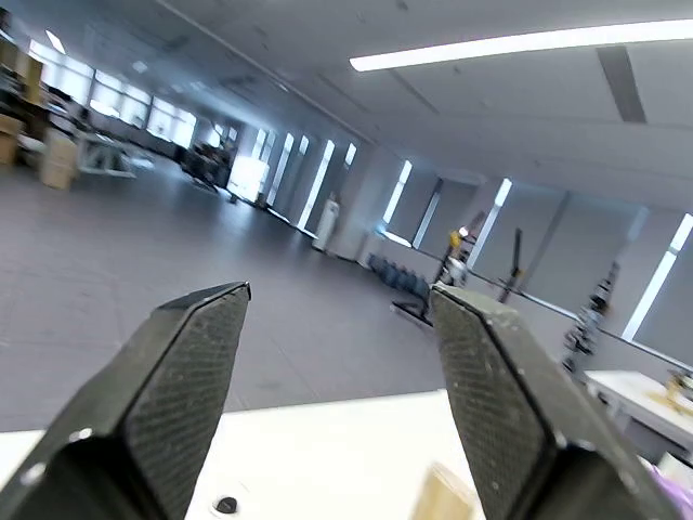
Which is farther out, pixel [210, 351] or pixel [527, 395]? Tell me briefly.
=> Pixel [210, 351] is the more distant one.
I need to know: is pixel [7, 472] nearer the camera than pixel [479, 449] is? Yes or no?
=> no
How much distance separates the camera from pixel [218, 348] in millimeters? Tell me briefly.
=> It's roughly 81 mm from the lens.
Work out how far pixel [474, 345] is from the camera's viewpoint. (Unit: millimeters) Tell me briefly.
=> It's roughly 70 mm from the lens.
